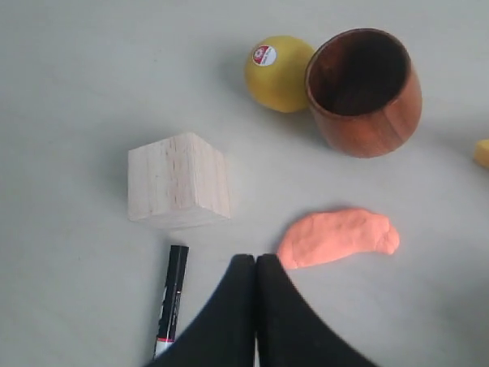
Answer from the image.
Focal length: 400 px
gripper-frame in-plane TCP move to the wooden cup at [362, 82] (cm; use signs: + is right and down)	(+8.3, -3.2)
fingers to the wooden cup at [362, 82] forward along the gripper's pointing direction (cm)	20.1
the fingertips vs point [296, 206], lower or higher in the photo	lower
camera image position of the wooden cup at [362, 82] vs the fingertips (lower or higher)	higher
